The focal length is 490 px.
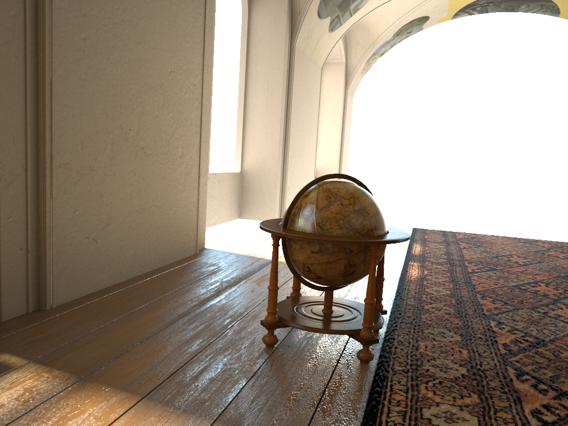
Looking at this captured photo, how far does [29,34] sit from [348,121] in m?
16.7

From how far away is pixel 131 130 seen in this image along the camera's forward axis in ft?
18.5

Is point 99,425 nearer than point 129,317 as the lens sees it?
Yes

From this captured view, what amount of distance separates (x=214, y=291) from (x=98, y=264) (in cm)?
129

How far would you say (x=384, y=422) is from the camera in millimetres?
2917

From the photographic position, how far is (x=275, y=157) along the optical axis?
37.9 feet

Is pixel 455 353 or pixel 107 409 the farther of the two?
pixel 455 353

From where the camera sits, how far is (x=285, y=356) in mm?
3859

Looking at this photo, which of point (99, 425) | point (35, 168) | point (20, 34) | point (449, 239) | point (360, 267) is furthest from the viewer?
point (449, 239)

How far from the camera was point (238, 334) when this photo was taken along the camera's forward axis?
14.1ft

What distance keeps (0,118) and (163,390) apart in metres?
2.61

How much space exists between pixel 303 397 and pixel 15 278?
9.21ft

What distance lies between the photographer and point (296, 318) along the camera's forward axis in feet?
13.3

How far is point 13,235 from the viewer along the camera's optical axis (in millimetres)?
4265

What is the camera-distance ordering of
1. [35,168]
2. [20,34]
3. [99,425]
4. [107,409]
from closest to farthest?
[99,425] < [107,409] < [20,34] < [35,168]

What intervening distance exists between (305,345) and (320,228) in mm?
1042

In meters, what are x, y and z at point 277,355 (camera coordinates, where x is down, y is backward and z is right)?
(1.05, -3.88, -0.05)

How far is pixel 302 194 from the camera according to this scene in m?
3.99

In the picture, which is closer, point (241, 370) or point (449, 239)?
point (241, 370)

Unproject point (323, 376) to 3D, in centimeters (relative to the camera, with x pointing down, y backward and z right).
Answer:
(111, -355, 29)

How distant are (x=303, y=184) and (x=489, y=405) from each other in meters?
10.7

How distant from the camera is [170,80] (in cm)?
635

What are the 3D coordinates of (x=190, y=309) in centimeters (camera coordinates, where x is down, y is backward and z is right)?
(86, -487, -93)
